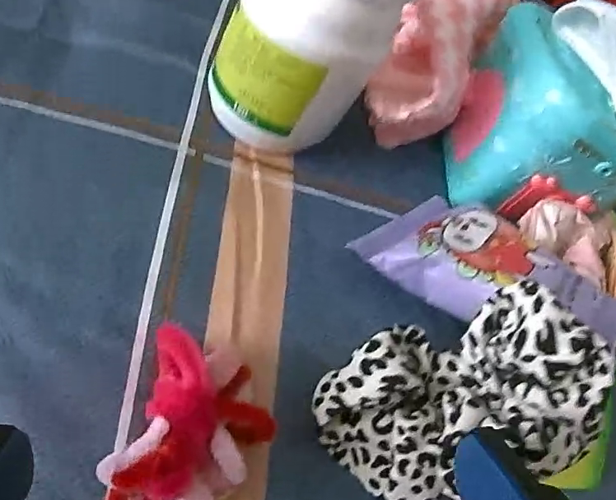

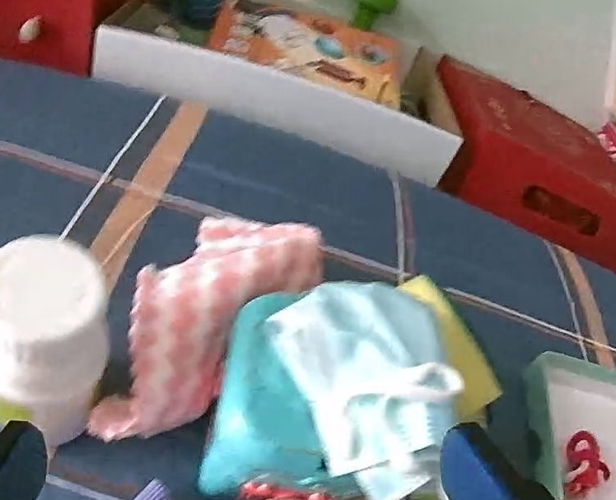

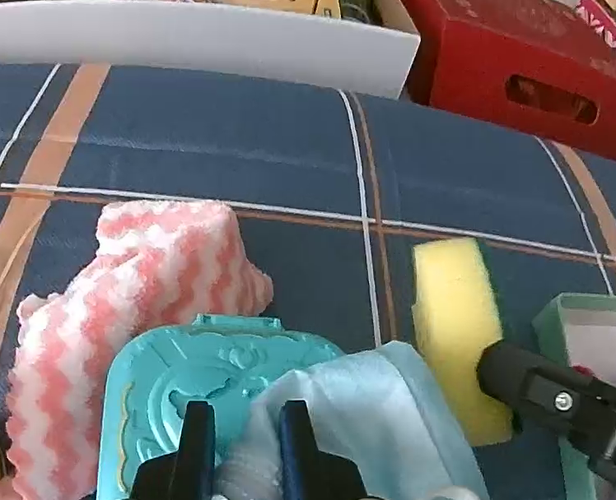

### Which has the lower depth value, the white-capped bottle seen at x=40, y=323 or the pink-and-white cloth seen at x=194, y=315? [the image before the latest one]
That's the white-capped bottle.

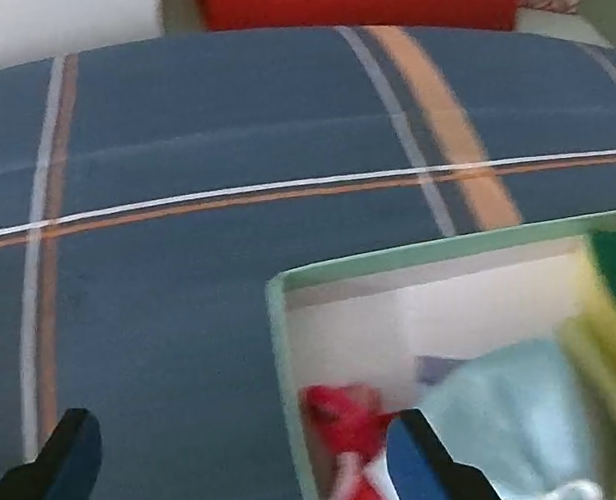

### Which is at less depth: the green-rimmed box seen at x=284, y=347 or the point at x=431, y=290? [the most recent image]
The green-rimmed box seen at x=284, y=347 is nearer the lens.

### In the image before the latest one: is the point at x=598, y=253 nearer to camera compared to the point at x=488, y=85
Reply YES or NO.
YES

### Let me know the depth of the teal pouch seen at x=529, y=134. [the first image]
About 7.1 inches.

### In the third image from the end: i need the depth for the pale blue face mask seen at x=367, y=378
Maybe 6.8 inches.

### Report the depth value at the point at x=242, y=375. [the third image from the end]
The camera is 7.4 inches from the point at x=242, y=375.

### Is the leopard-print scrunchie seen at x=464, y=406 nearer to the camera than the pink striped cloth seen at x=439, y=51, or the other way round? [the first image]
The leopard-print scrunchie, I think.

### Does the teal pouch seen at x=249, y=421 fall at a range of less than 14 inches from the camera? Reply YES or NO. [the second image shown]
YES

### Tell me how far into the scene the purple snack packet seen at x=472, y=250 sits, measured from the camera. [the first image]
Around 6.7 inches.

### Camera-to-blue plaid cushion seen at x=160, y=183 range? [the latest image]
I'd estimate 9.5 inches.

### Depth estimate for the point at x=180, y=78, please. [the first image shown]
It's 8.0 inches away.

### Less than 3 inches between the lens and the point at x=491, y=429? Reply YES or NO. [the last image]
NO

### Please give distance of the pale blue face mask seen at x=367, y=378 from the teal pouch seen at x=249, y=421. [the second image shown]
About 1.8 inches.

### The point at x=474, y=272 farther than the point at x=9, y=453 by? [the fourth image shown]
By about 2.6 inches.

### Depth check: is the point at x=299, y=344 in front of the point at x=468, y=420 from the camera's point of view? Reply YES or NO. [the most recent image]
NO

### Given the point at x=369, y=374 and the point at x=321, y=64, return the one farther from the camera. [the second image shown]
The point at x=321, y=64 is deeper.

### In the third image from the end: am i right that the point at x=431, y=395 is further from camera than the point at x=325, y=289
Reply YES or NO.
NO

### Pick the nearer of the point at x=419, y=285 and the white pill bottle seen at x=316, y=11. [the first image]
The white pill bottle seen at x=316, y=11 is closer to the camera.

